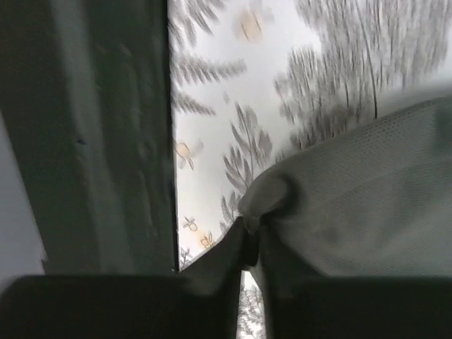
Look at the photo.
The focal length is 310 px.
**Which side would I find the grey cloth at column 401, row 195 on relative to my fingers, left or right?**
Right.

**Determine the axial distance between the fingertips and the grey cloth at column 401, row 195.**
Approximately 0.5 centimetres.

